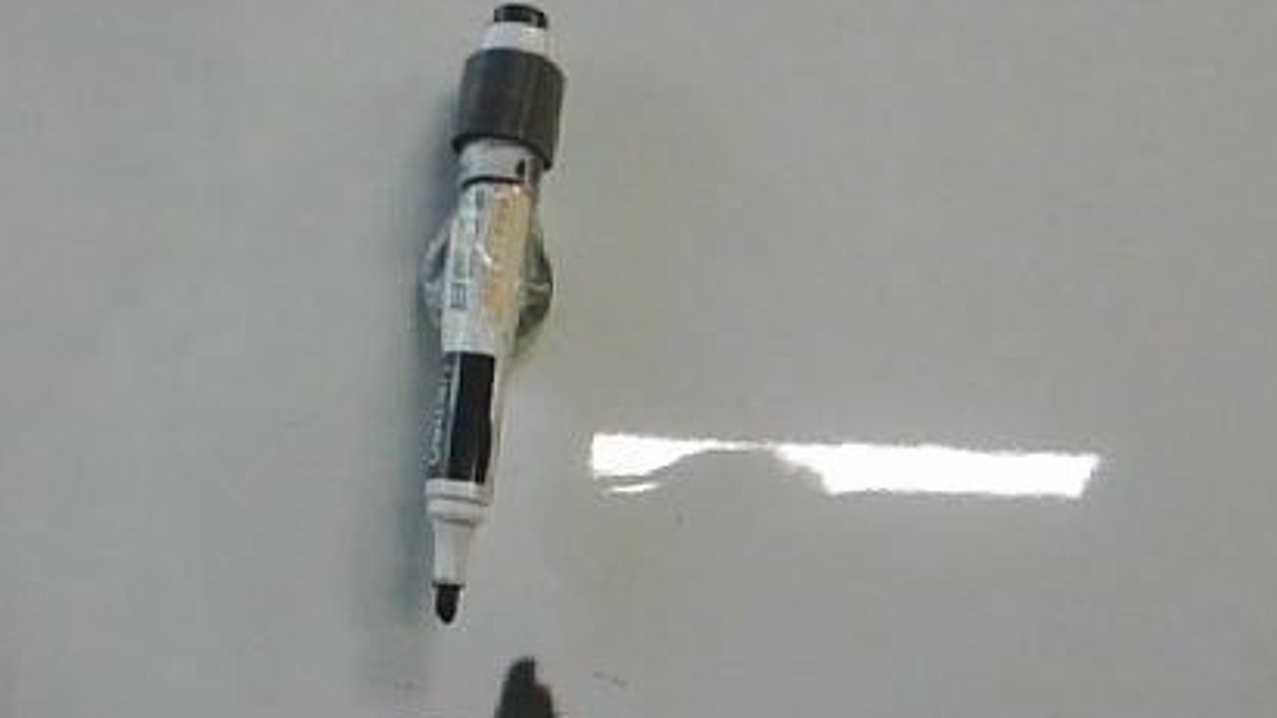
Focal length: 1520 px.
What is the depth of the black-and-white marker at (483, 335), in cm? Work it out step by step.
Actual span ≈ 12.3 cm
Endpoints: (470, 550), (504, 4)
Span in pixels = sqrt((504 - 470)^2 + (550 - 4)^2) = 547 px
Depth = focal length * actual span / span in pixels = 1520 * 12.3 / 547 = 34.2 cm
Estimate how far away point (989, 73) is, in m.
0.36
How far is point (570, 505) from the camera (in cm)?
35.8
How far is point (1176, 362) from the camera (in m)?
0.36
